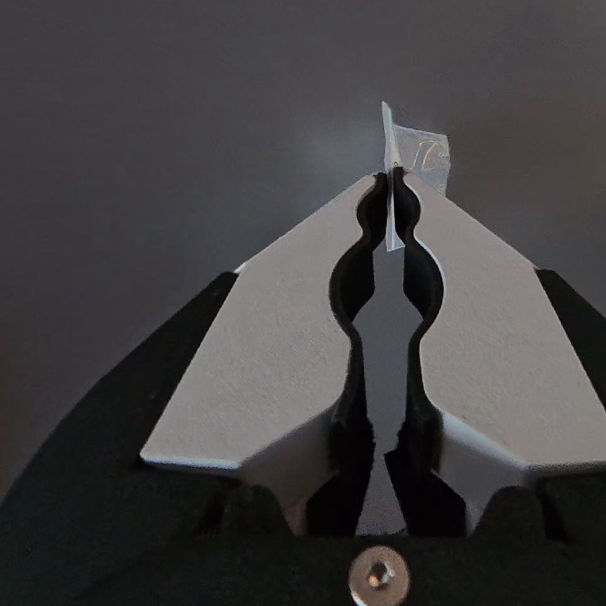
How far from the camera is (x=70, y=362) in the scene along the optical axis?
0.162 metres

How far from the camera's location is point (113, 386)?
8.4 cm

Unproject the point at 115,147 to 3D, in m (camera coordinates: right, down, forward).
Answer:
(-0.051, -0.046, 0.151)

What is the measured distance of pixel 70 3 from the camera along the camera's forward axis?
5.49 inches

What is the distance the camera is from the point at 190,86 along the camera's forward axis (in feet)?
0.500

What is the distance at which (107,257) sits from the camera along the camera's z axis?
0.518 feet

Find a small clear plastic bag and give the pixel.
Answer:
(415, 150)

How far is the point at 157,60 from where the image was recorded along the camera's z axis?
0.487 feet

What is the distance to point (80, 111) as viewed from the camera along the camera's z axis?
14.7 cm

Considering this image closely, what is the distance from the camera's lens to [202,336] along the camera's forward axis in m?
0.089

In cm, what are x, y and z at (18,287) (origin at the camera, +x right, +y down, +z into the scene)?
(-7.3, -0.7, 15.3)

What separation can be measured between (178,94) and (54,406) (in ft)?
0.310
